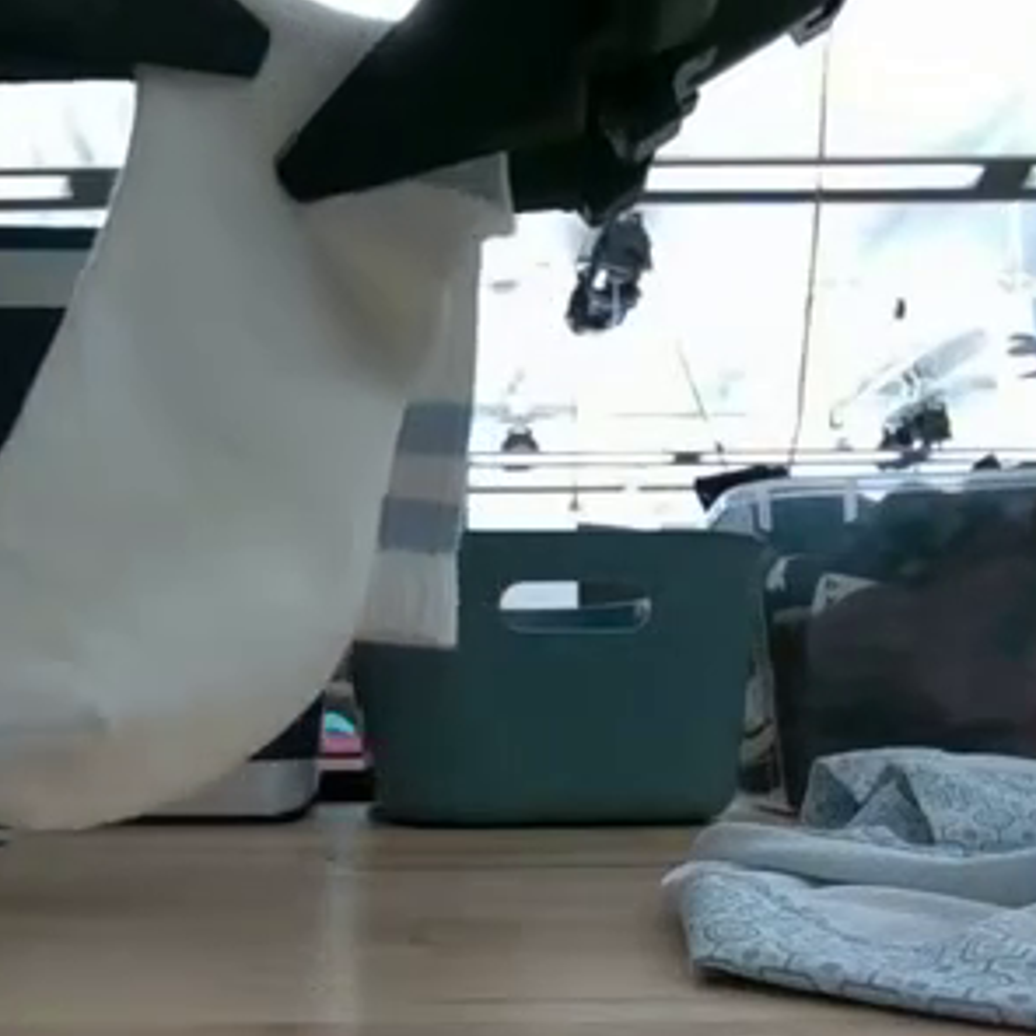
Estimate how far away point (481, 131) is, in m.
0.266
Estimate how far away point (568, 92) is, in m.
0.248
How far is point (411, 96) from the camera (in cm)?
27.3
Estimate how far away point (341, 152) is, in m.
0.282
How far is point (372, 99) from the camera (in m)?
0.276
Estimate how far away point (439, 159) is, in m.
0.279
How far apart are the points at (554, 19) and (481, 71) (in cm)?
2.7
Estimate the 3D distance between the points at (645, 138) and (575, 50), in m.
0.108
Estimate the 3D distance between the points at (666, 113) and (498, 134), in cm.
6.4
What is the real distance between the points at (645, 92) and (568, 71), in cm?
7.8
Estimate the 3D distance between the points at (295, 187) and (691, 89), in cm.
10.5
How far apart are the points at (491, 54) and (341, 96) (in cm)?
3.7
